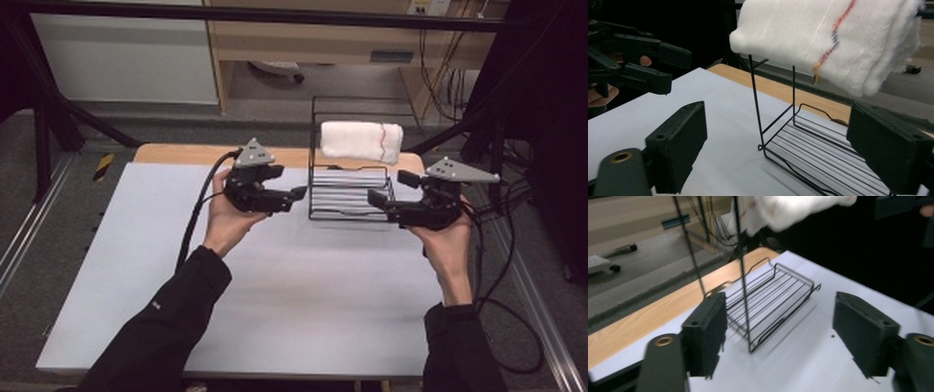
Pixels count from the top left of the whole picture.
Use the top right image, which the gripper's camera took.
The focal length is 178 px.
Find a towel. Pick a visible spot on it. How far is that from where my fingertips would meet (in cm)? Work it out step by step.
Where the fingertips would meet: pixel (774, 108), depth ≈ 11.2 cm
Towel: pixel (828, 37), depth ≈ 12.5 cm
Ahead = object depth - fingertip depth = 12.5 - 11.2 = 1.3 cm
Right of the fingertips ≈ 3.9 cm
Down from the fingertips ≈ -4.9 cm
Straight-line distance = sqrt(ahead^2 + right^2 + down^2) = sqrt(1.3^2 + 3.9^2 + (-4.9)^2) = 6.4 cm
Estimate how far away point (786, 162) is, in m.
0.32
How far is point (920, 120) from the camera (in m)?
1.16
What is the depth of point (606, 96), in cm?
19.3
